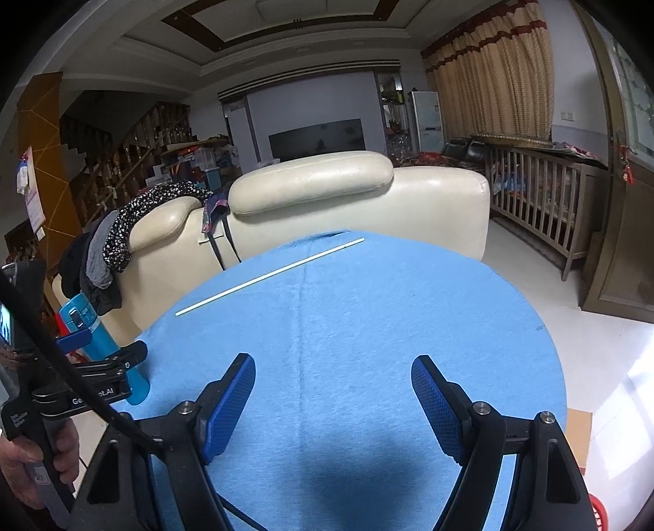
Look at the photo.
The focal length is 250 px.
- quick check: pixel (x=416, y=155) or pixel (x=291, y=268) closer to cam? Tell me briefly.
- It looks like pixel (x=291, y=268) is nearer.
- How far from the camera would you say pixel (x=380, y=81) is? A rough figure will do. Tell me briefly.
- 341 cm, roughly.
- Pick the farther one: pixel (x=469, y=138) or pixel (x=298, y=314). Tell me briefly.
- The farther one is pixel (x=469, y=138).
- quick q: pixel (x=128, y=188) under 110 cm from the cam? Reply YES or NO.
- NO
- Let me know the depth of pixel (x=258, y=133). A rough figure will do. Tell me briefly.
- I'd say 386 cm.
- Judging from the image, how far is pixel (x=469, y=138) from pixel (x=298, y=314)? A rough figure will do. Tell me briefly.
- Straight line: 370 cm.
